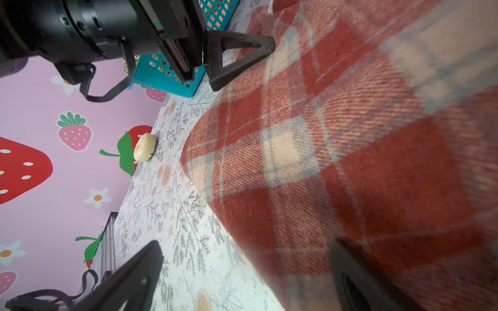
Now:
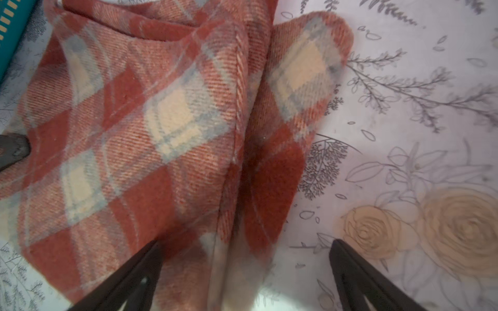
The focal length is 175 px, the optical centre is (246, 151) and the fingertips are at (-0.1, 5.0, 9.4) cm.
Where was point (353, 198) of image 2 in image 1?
out of view
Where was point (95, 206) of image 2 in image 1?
[304, 173]
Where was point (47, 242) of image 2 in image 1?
[242, 195]
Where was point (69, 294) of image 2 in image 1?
[261, 254]
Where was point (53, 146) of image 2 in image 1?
[246, 116]
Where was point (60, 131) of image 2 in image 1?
[252, 103]
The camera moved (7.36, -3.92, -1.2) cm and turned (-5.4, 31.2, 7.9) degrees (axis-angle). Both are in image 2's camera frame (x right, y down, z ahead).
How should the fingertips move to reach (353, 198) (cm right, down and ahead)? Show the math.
Match in image 1: out of view, so can't triangulate
Depth by eye ≈ 10.1 cm
Right of the camera ≈ 6.2 cm
Down from the camera ≈ 2.5 cm
From the fingertips = (right, down, depth) − fingertips = (6.2, 2.5, 10.1) − (-0.1, 5.0, 9.4) = (6.3, -2.5, 0.7) cm
Is that point where the fingertips would close? no
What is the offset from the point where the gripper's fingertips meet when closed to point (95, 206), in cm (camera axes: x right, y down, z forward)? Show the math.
Match in image 1: (304, 173)
Lens distortion: small
Corrected for the turn = (304, 173) rotated by (5.4, -31.2, -7.9) degrees = (207, 154)
Parallax in x = 207 − 95 = 112 px
Pixels from centre = 207 − 246 = -39 px
Depth = (focal length × move right − pixels from centre × move ahead) / parallax = (175 × 7.36 − (-39) × (-1.2)) / 112 = (1288 − 46.8) / 112 = 1241.2 / 112 = 11.1 cm
Right of the camera ≈ -9.6 cm
Down from the camera ≈ 3.3 cm
From the fingertips = (right, down, depth) − fingertips = (-9.6, 3.3, 11.1) − (-0.1, 5.0, 9.4) = (-9.5, -1.7, 1.7) cm
Is that point where the fingertips would close? no
